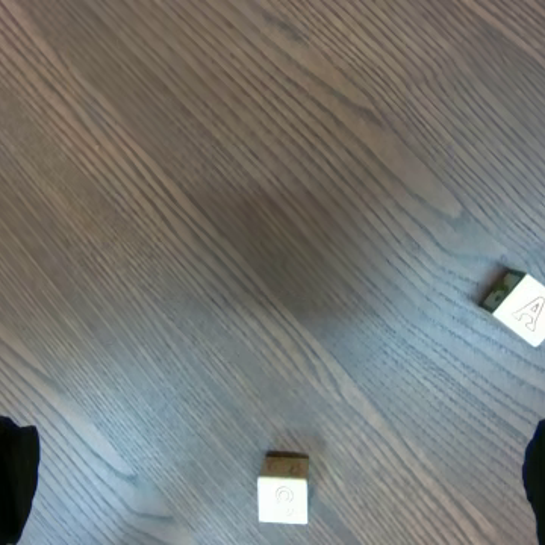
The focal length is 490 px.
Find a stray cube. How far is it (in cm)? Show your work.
Location: (282, 482)
Edges: (257, 488), (306, 489)
Size in pixels = √((306 − 257)² + (489 − 488)²) = 49 px
True size ≈ 3.0 cm
Depth = focal length × true size / size in pixels = 490 × 3.0 / 49 = 30.0 cm
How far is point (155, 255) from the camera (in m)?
0.329
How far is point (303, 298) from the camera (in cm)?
31.7
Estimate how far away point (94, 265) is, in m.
0.337
